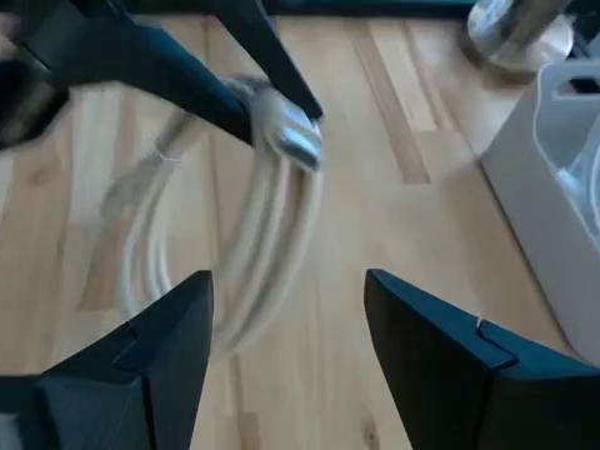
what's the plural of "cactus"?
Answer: it's "cacti", though "cactuses" is fine too.
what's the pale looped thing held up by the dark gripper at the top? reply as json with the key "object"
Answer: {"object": "coiled cable"}
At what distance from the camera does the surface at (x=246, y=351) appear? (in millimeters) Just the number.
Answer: 231
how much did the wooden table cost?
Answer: can't tell from a photo
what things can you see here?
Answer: there's a coiled pale cable, dark gripper fingers, a white plastic bin, a round metal base and a wooden tabletop.
